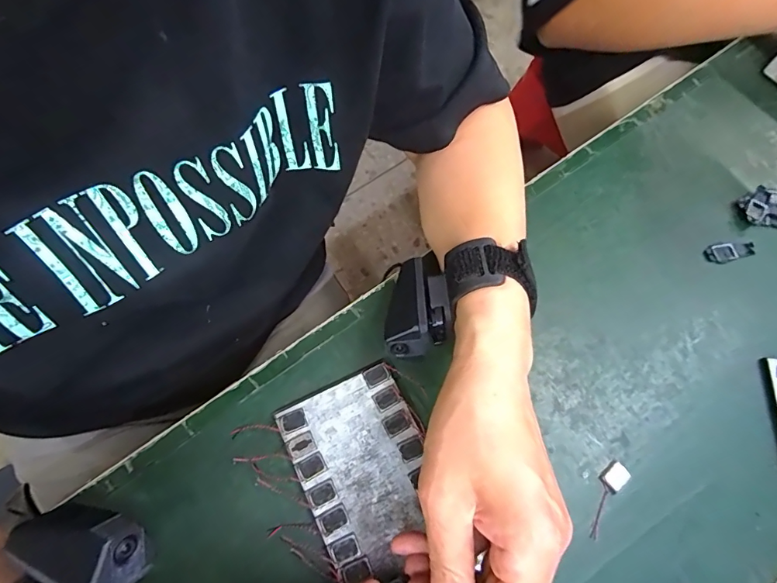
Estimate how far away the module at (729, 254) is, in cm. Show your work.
Edges: (704, 256), (754, 247)
Physical size ≈ 4.1 cm
Size in the image = √((754 − 704)² + (256 − 247)²) = 51 px
Focal length ≈ 450 px
Depth = focal length × physical size ÷ size in the image = 450 × 4.1 ÷ 51 = 36.2 cm
